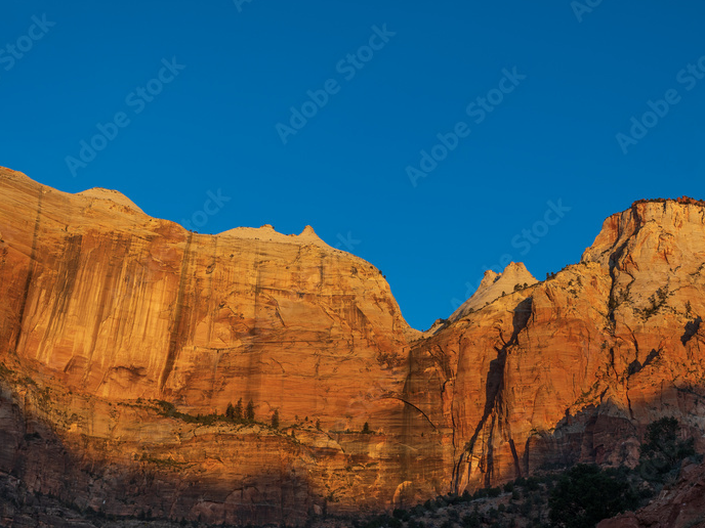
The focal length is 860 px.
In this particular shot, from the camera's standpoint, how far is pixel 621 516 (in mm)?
26492

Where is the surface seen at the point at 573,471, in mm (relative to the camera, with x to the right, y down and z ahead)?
(11219, 10537, 43087)

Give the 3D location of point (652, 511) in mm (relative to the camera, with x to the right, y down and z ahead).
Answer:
(9020, 7445, 25381)

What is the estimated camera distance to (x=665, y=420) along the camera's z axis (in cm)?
5929

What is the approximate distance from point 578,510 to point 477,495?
2392 centimetres

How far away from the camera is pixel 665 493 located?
26.6 meters

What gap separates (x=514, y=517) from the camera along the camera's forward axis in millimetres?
51680

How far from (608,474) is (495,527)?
7.55 m

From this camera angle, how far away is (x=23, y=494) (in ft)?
255

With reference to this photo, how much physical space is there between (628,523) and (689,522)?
3258mm

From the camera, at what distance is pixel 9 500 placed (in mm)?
75092

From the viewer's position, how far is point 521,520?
51.3 m

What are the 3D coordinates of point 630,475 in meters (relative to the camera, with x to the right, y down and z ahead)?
(17.88, 13.60, 54.35)

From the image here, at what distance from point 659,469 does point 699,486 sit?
1097 inches

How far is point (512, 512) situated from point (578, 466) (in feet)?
35.4

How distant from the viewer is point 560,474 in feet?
224

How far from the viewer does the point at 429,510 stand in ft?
182

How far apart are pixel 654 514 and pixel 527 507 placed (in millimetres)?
28915
